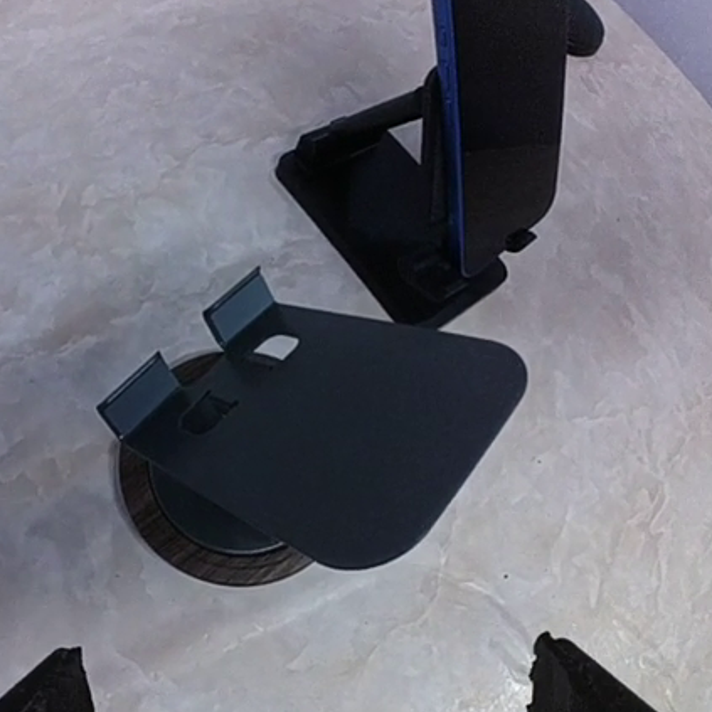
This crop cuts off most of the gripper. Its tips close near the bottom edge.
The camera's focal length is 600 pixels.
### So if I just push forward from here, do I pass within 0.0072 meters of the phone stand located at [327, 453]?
no

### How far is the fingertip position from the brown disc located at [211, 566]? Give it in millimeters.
127 millimeters

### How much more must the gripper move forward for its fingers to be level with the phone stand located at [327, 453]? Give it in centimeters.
4.7 centimeters

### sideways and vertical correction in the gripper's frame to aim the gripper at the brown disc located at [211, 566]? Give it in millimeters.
left by 36 millimeters, down by 68 millimeters

